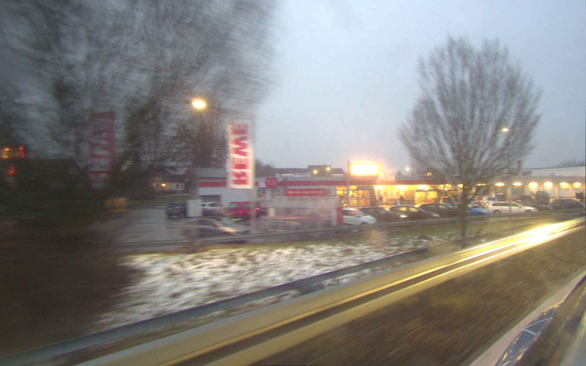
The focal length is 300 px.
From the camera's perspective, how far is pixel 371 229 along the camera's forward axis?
21820 millimetres

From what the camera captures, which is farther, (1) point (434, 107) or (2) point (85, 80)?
(1) point (434, 107)

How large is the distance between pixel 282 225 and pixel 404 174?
1402 inches

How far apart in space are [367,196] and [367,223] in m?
30.8

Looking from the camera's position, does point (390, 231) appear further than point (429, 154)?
Yes

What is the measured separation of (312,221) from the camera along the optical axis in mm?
20553

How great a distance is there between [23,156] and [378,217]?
76.9 ft

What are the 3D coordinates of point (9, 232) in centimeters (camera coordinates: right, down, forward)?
(-328, 59, 355)

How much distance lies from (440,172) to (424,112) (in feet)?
9.45

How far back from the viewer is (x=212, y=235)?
18.5 metres

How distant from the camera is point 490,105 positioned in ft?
35.8

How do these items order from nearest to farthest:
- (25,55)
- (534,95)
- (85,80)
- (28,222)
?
1. (25,55)
2. (85,80)
3. (28,222)
4. (534,95)

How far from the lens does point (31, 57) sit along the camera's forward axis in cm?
210

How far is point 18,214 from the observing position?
12.8 ft

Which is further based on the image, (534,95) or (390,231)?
(390,231)

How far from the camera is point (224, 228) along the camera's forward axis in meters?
18.1

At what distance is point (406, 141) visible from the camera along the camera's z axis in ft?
40.7

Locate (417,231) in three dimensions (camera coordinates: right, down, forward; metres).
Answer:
(9.34, 3.62, 22.11)

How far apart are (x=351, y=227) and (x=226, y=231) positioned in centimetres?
815

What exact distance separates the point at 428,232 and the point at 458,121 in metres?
12.4

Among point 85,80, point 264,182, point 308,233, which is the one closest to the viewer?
point 85,80

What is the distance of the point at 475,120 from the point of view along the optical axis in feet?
38.6

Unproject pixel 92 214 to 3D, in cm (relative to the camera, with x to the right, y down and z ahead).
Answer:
(-267, 46, 412)
